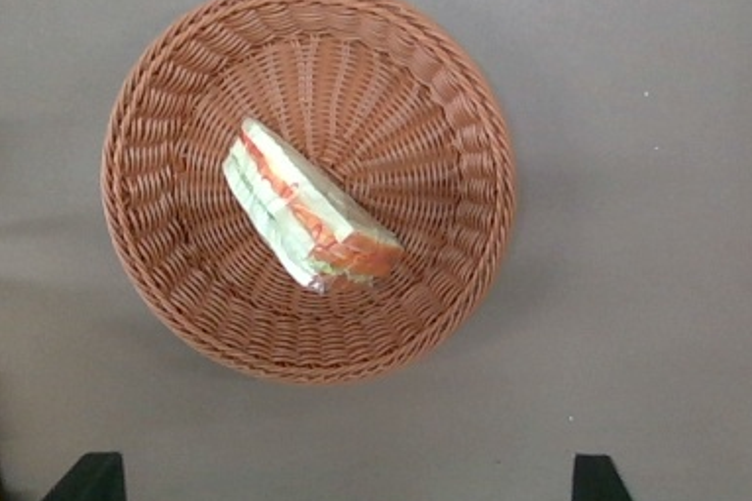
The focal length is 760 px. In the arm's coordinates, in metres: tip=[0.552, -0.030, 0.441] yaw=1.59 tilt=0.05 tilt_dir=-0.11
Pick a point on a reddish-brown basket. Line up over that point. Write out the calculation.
Reddish-brown basket: pixel (334, 63)
Going straight down, the gripper lands at: (395, 174)
Gap right in the picture ~ -0.044 m
Gap up in the picture ~ 0.083 m
Picture right, in the arm's axes = (cos(yaw), sin(yaw)) = (cos(1.59), sin(1.59)) = (-0.019, 1.000)
Picture up, in the arm's axes = (-sin(yaw), cos(yaw)) = (-1.000, -0.019)
Move = gap right * picture right + gap up * picture up = -0.044 * (-0.019, 1.000) + 0.083 * (-1.000, -0.019) = (-0.082, -0.046) m
New position = tip + move = (0.552, -0.030) + (-0.082, -0.046) = (0.470, -0.076) m
Length of the move = sqrt((-0.082)**2 + (-0.046)**2) = 0.094 m
Lined up before moving (within 0.02 m)? 0.094 >= 0.02, so no
